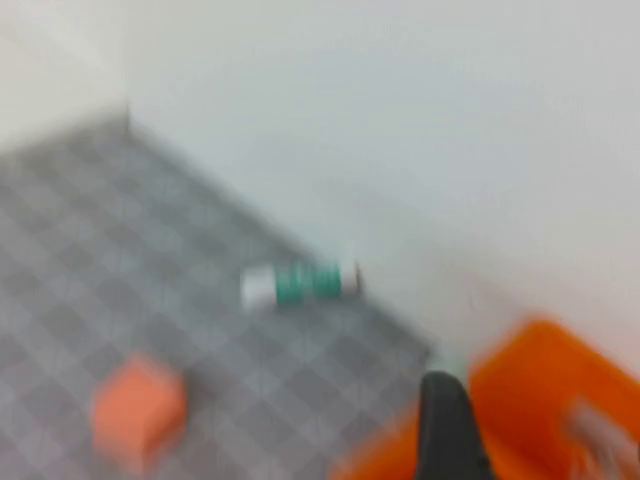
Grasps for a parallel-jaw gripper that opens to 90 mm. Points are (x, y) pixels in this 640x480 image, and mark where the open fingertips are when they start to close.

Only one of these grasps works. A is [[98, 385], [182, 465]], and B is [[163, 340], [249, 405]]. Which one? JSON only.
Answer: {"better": "A", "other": "misses"}

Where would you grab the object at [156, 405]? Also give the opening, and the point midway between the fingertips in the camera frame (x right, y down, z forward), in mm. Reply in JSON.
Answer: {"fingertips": [[81, 462], [194, 380]], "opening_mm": 75, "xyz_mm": [-100, 94, 346]}

